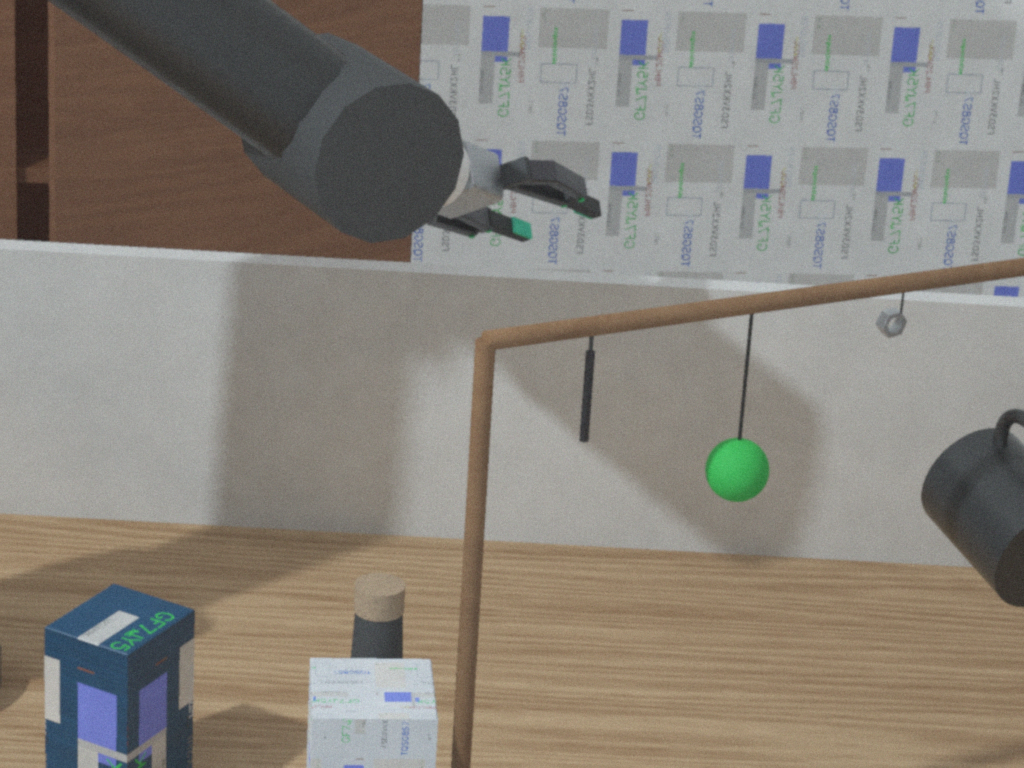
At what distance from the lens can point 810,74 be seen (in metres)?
4.280

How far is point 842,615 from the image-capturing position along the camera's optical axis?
2215mm

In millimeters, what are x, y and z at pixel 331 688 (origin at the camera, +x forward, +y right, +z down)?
(1657, -103, 175)

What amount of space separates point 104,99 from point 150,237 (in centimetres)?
14.6

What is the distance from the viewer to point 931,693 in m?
2.110

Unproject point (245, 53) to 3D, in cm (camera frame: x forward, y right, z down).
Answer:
(186.2, -17.2, -21.3)

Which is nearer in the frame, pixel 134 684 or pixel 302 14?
pixel 134 684

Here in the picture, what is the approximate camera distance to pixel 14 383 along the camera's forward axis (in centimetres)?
224.9

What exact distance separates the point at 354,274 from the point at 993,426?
512 millimetres

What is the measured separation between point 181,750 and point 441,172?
0.421 meters

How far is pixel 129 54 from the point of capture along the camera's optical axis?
6.142 feet

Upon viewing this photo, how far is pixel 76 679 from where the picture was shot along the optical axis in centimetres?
186.0

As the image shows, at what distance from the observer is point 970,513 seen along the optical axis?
6.194 feet

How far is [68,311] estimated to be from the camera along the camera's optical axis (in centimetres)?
222.5

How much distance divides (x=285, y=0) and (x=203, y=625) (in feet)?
2.392

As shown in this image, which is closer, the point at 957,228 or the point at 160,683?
the point at 160,683

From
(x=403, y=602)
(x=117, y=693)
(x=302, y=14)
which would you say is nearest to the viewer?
(x=403, y=602)
